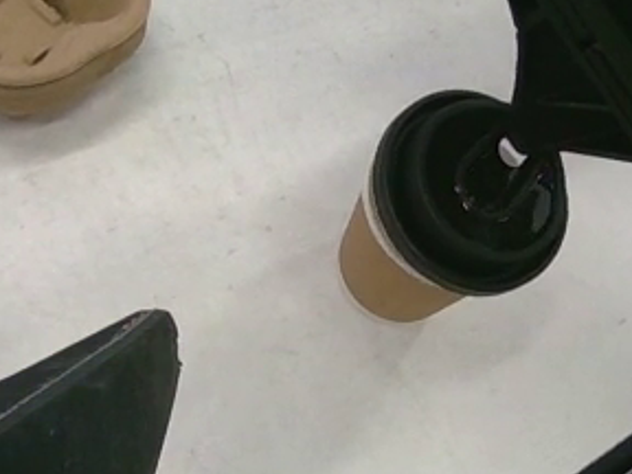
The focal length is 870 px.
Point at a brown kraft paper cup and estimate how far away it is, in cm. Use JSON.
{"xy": [376, 277], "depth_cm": 41.5}
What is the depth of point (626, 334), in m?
0.518
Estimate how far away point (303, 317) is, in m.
0.447
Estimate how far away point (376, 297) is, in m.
0.436
